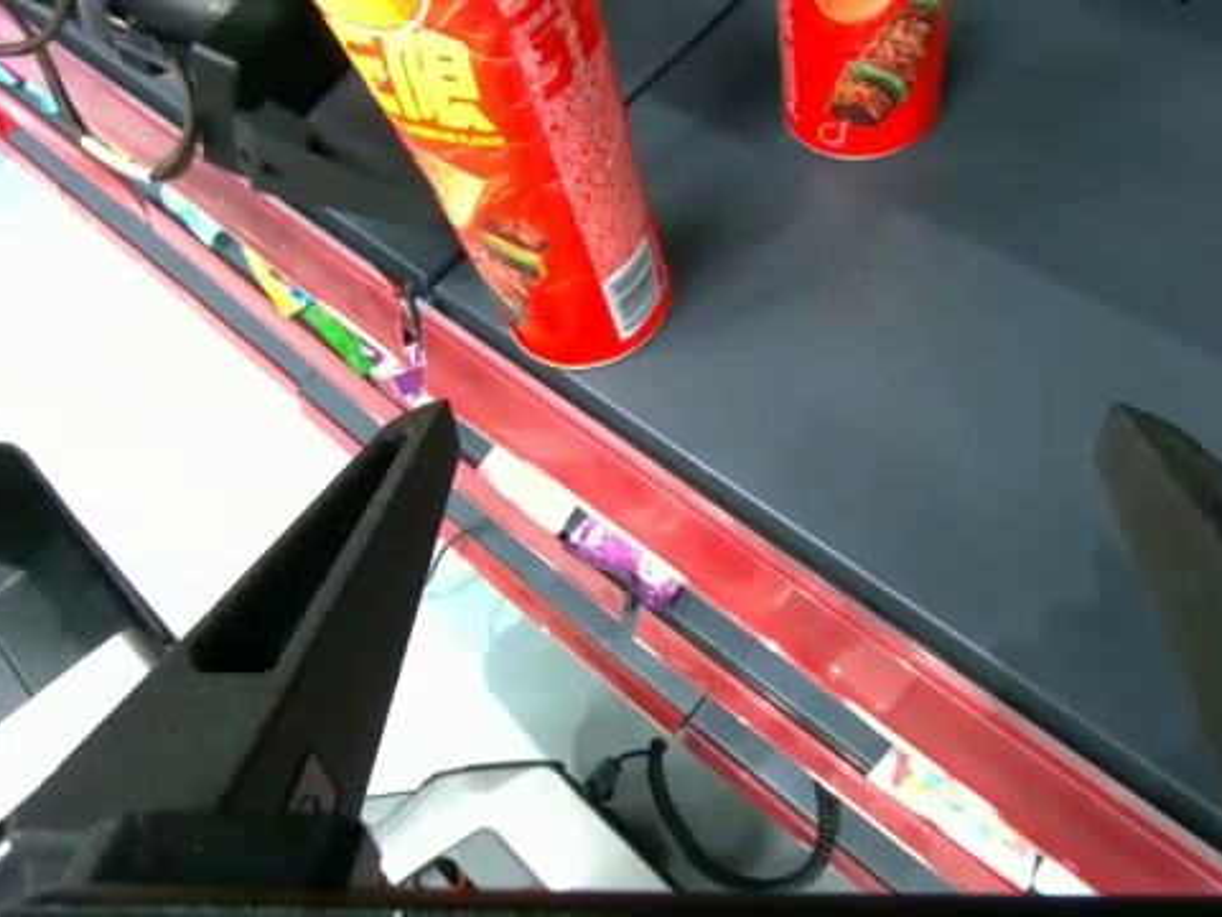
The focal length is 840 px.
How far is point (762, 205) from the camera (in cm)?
34.6
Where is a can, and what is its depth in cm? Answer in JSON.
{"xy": [490, 75], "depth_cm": 19.9}
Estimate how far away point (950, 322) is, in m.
0.305
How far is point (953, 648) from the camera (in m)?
0.252
